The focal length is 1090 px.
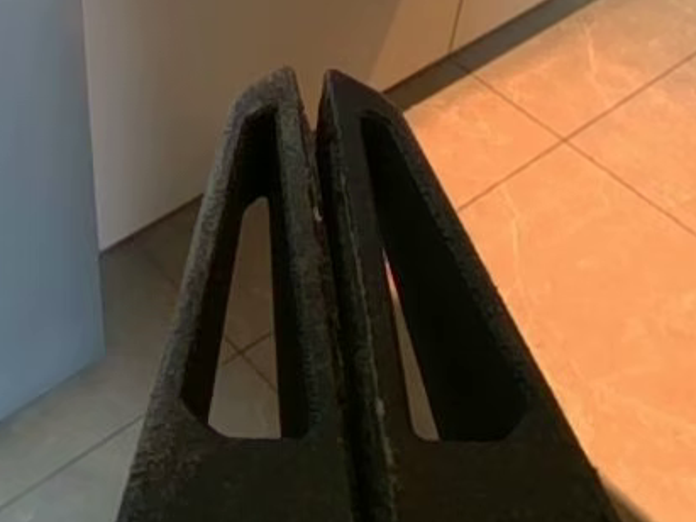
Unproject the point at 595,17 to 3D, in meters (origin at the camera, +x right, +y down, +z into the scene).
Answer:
(0.382, -0.387, 1.758)

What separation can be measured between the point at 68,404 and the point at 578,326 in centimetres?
60.7

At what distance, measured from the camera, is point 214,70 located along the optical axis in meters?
1.178

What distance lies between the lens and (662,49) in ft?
5.656

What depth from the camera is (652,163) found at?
5.129 ft

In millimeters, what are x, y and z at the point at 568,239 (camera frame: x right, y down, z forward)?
(275, -33, 1461)

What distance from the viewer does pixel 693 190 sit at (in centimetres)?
153.7

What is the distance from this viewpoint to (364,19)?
4.357 feet

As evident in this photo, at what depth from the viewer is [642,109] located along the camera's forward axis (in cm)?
163.4

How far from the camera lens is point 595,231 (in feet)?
4.838

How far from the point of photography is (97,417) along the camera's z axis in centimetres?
122.1

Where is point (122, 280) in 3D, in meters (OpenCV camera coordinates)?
(-0.276, 0.021, 1.327)

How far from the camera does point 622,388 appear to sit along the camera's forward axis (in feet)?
4.348
